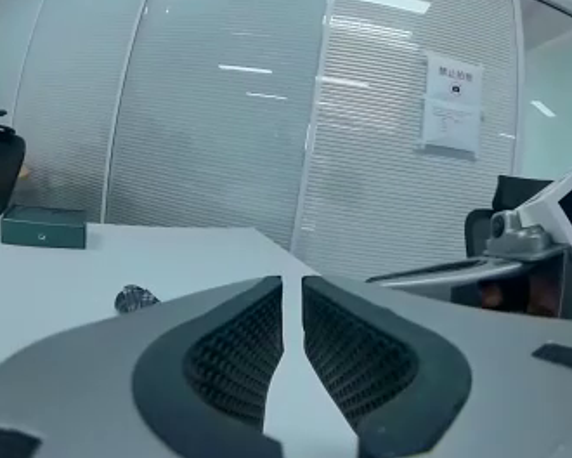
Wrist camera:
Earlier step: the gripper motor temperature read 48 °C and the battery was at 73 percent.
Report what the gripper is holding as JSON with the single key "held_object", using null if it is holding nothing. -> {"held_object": null}
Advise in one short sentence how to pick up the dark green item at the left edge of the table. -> Grip it gently by two opposite sides and lift it straight up, keeping it level.
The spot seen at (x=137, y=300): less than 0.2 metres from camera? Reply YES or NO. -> NO
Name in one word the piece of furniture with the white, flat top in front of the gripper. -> Table
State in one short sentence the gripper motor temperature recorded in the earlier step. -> The gripper motor temperature was 48 °C.
